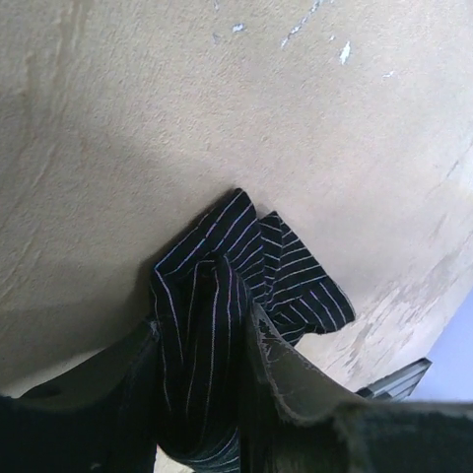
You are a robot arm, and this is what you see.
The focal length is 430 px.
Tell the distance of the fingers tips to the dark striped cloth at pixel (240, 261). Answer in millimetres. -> 20 mm.
